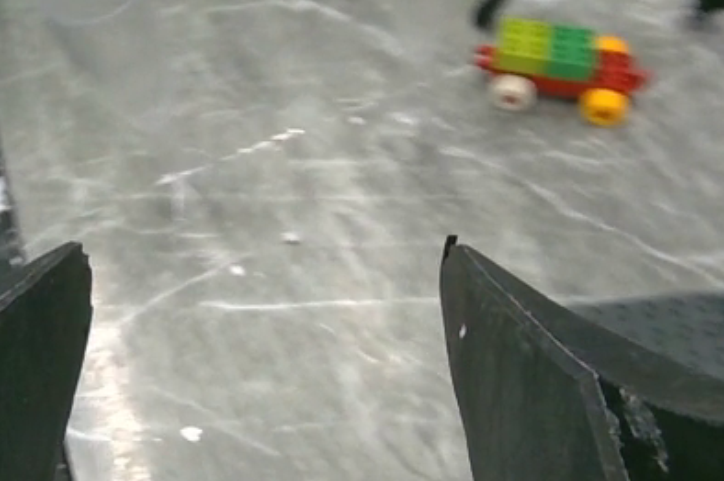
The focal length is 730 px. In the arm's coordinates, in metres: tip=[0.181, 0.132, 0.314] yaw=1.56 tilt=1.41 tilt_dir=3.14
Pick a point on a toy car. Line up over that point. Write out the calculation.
Toy car: pixel (543, 57)
Spot straight below the gripper: (321, 477)
Error right in the picture ≈ 0.157 m
Error up in the picture ≈ 0.258 m
Picture right, in the arm's axes = (cos(yaw), sin(yaw)) = (cos(1.56), sin(1.56)) = (0.011, 1.000)
Picture up, in the arm's axes = (-sin(yaw), cos(yaw)) = (-1.000, 0.011)
Move = error right * picture right + error up * picture up = 0.157 * (0.011, 1.000) + 0.258 * (-1.000, 0.011) = (-0.256, 0.160) m
Goal = tip + move = (0.181, 0.132) + (-0.256, 0.160) = (-0.075, 0.292) m
Distance to move = sqrt((-0.256)^2 + 0.160^2) = 0.302 m
Already lined up (within 0.02 m)? 0.302 >= 0.02, so no
